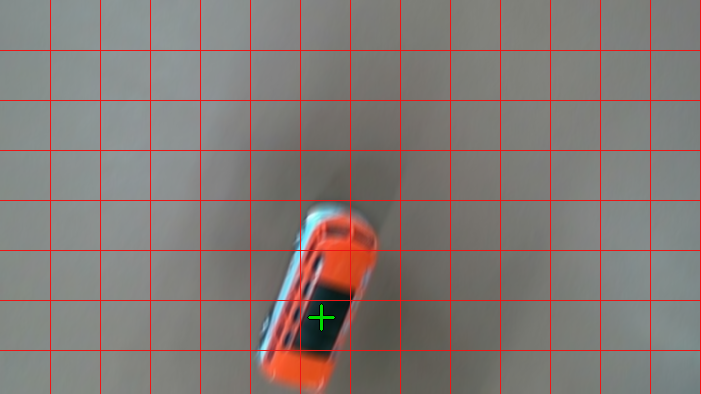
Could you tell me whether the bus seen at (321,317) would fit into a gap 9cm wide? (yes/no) Yes
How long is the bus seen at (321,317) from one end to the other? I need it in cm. 12.5
